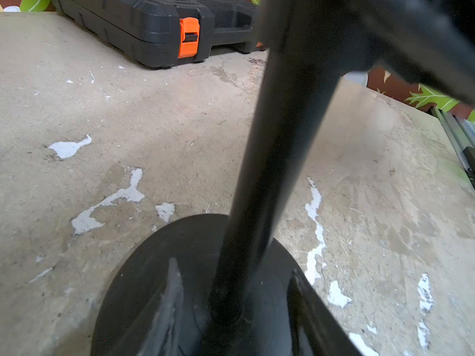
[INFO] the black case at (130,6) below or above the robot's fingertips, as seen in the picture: above
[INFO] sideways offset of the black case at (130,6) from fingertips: 13.3 centimeters left
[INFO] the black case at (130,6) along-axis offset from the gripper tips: 27.2 centimeters
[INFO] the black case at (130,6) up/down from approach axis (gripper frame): 11.0 centimeters up
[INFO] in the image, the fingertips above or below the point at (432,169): below
